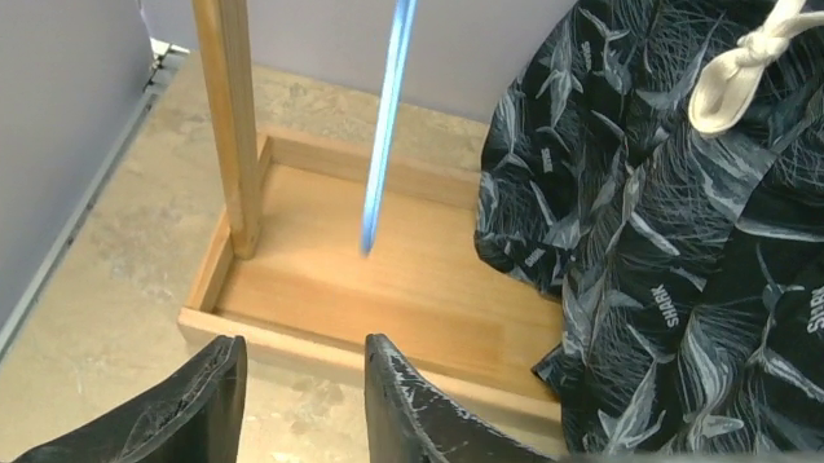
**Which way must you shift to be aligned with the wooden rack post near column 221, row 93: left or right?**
left

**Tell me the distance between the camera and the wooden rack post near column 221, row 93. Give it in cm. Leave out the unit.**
37.0

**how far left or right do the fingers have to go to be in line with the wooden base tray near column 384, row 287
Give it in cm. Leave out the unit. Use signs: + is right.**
6.0

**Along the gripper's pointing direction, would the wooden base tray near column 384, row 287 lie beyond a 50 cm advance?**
No.

